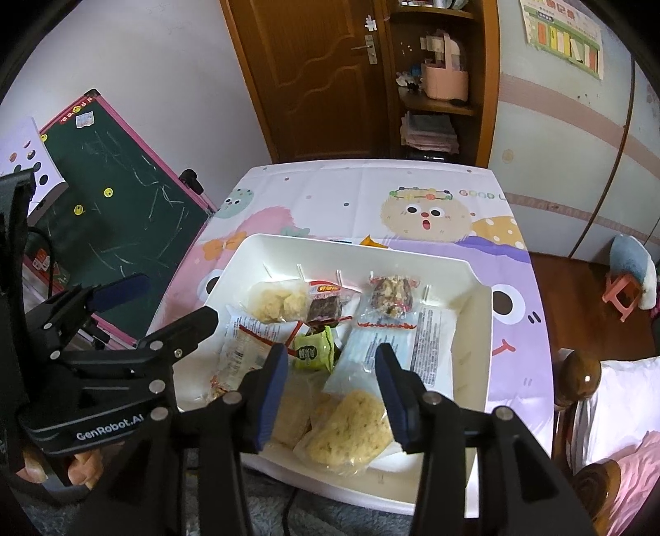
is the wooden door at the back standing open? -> No, the door is shut.
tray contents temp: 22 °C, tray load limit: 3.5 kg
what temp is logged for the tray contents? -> The tray contents are logged at 22 °C.
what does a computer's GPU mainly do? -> It handles graphics and other highly parallel calculations.
Report the depth value at the red-and-white packet located at <239, 354>. In mm, please. -> 262 millimetres
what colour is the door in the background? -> The door is brown.
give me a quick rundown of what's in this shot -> A black two-fingered gripper is held over a white tray of packaged snacks on a table with a cartoon-print cover, with a chalkboard on the left and a wooden door behind.
